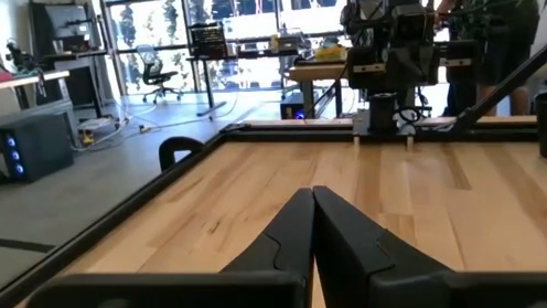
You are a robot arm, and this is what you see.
(1) Figure out whether the surface at (313,223) or the surface at (303,39) is nearer the camera.
Solution: The surface at (313,223)
(2) Determine whether the surface at (148,44) or the surface at (6,3) is closer to the camera.
Solution: The surface at (6,3)
(3) How far back from the lens is the surface at (217,34)? Report lengths in feet.
Solution: 14.1 feet
(4) between the surface at (404,109) and the surface at (103,31) which is further from camera
Solution: The surface at (103,31)
(5) What is the direct line distance between the surface at (303,39) and the surface at (313,223)? Report lengths in feet.
Solution: 13.5 feet
